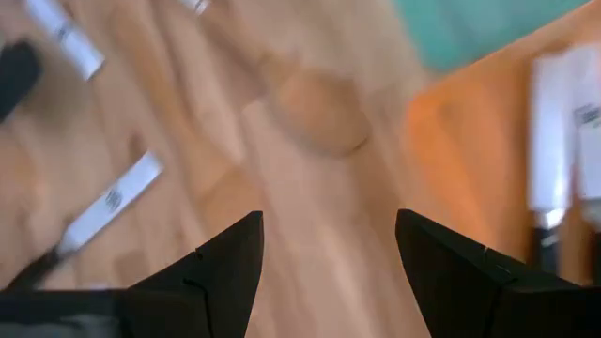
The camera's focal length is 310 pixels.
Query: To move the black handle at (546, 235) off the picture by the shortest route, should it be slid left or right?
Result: Right.
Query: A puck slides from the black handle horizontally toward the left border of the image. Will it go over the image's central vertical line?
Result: Yes.
